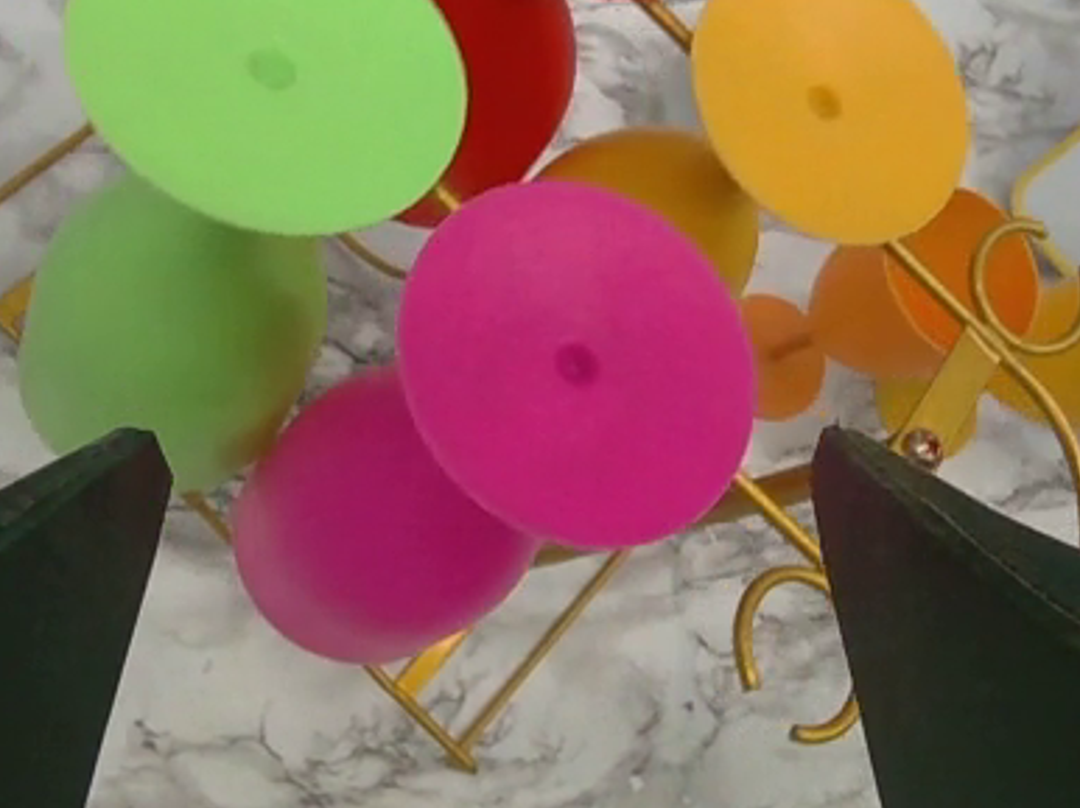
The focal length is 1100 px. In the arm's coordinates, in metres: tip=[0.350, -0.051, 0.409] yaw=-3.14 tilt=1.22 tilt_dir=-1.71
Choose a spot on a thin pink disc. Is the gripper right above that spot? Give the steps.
Thin pink disc: at (574, 356)
Where the gripper would land: (298, 561)
Gap right in the image ~ 0.035 m
Gap up in the image ~ 0.031 m
Image right, in the arm's axes = (cos(yaw), sin(yaw)) = (cos(-3.14), sin(-3.14)) = (-1.000, -0.002)
Image up, in the arm's axes = (-sin(yaw), cos(yaw)) = (0.002, -1.000)
Move = gap right * image right + gap up * image up = 0.035 * (-1.000, -0.002) + 0.031 * (0.002, -1.000) = (-0.035, -0.031) m
Target = tip + move = (0.350, -0.051) + (-0.035, -0.031) = (0.315, -0.082) m
Length of the move = sqrt((-0.035)**2 + (-0.031)**2) = 0.047 m
Lined up (within 0.02 m)? 0.047 >= 0.02, so no
